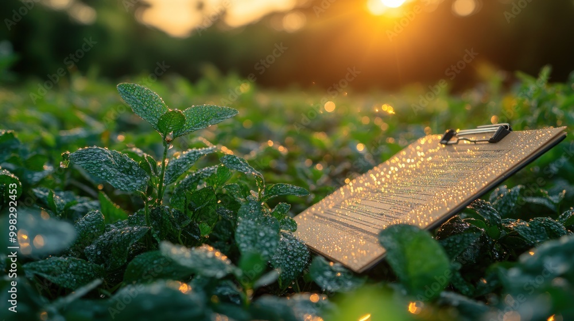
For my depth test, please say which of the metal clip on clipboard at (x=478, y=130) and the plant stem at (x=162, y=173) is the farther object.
the metal clip on clipboard
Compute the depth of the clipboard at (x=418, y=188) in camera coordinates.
70.7cm
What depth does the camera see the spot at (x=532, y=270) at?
47.9cm
